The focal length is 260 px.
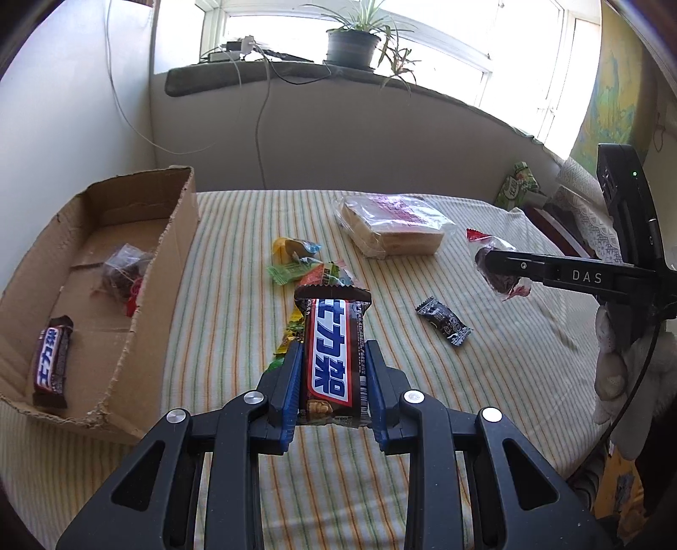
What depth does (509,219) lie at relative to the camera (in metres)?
0.399

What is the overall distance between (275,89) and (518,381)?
26.88 inches

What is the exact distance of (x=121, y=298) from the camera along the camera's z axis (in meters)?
0.155

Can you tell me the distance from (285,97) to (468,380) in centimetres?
64.2

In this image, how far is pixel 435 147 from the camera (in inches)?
26.27

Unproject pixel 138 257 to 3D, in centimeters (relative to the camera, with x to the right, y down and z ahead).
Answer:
(-15.4, -1.9, 16.3)

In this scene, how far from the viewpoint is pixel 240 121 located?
0.512 metres

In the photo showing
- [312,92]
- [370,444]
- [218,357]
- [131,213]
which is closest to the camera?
[370,444]

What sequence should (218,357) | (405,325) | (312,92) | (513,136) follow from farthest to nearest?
(513,136), (312,92), (405,325), (218,357)

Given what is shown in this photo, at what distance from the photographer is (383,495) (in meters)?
0.112

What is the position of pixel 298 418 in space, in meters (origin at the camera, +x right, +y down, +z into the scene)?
(-0.014, 0.053, 0.091)

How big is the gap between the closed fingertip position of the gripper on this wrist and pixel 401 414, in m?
0.063

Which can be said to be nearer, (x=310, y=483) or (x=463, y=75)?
(x=310, y=483)

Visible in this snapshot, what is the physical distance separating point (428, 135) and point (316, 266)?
65.6 cm

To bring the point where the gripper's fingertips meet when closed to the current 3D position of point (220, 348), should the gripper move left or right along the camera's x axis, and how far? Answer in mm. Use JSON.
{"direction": "left", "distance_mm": 79}

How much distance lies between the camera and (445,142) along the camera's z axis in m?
0.659

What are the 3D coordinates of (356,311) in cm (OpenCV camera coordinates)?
(1.0, 1.4, 12.1)

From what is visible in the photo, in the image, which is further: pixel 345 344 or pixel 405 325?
pixel 405 325

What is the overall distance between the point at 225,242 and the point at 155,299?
0.402ft

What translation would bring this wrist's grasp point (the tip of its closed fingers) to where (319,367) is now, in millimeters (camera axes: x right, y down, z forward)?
(-5, -1, -32)

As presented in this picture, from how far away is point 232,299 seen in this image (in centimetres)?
19.8

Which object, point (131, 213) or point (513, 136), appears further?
point (513, 136)

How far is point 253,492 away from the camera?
4.3 cm

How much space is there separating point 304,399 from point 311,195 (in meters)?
0.289

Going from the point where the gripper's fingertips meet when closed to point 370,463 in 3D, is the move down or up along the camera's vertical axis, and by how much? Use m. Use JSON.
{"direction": "down", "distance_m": 0.073}

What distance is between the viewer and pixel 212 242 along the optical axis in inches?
9.45

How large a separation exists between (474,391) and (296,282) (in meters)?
0.173
